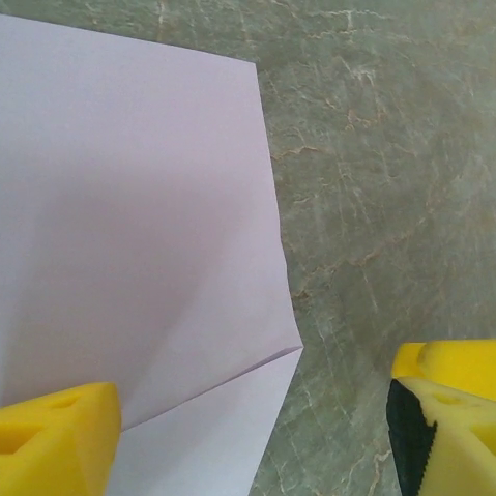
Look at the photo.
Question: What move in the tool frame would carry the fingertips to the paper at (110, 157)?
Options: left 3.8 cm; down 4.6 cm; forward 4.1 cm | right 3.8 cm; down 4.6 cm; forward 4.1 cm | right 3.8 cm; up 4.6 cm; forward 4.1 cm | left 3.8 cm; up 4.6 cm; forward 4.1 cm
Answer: left 3.8 cm; up 4.6 cm; forward 4.1 cm

